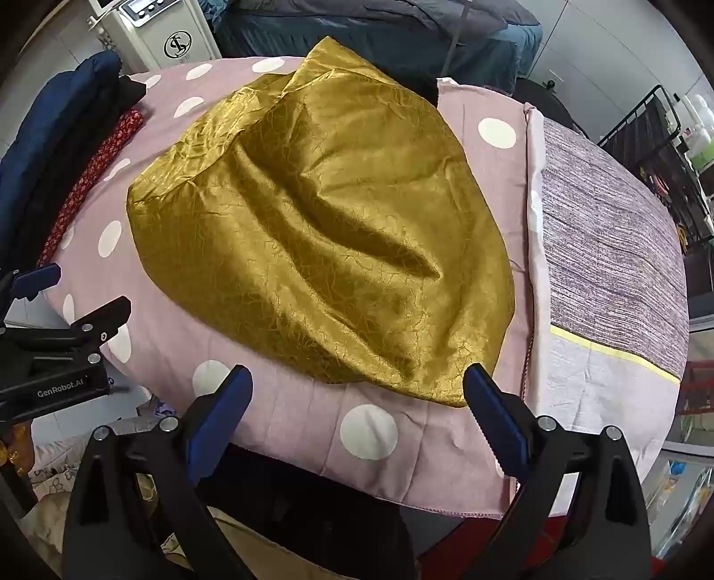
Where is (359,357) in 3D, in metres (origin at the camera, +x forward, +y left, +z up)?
(0.234, -0.003, -0.057)

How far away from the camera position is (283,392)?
0.314 m

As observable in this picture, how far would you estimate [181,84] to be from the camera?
0.429m

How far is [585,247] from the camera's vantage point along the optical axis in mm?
305

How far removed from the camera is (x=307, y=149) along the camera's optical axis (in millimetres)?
215

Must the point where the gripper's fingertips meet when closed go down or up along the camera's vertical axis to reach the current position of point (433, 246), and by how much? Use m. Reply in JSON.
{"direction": "up", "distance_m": 0.076}

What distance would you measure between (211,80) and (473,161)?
1.918 feet

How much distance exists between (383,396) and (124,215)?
0.533 metres

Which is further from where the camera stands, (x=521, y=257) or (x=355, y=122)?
(x=521, y=257)

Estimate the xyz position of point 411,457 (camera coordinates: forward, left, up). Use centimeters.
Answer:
(28.3, -6.8, -20.0)

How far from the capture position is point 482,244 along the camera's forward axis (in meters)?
0.277

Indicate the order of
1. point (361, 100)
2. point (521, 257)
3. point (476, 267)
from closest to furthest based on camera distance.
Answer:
point (361, 100), point (476, 267), point (521, 257)

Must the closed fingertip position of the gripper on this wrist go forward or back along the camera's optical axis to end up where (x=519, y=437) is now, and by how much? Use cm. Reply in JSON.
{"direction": "back", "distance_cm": 6.5}

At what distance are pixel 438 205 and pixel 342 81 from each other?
156mm

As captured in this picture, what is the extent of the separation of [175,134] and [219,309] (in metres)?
0.403

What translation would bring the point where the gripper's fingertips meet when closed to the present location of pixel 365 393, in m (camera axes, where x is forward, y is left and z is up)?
(0.183, -0.011, -0.086)

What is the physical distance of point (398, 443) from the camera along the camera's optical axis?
0.289 metres

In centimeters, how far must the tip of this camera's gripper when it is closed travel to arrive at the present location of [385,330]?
10.1

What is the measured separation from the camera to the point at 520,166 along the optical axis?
0.343 m

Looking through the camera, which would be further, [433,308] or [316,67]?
[316,67]

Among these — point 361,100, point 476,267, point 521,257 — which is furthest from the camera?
point 521,257

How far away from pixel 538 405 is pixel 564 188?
0.334m

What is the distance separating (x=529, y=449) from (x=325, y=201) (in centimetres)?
22.1

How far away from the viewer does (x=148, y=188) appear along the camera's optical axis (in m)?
0.283

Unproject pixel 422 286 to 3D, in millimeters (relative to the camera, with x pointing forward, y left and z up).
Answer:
(224, -56, 4)

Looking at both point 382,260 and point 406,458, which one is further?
point 406,458

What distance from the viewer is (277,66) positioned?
0.421 m
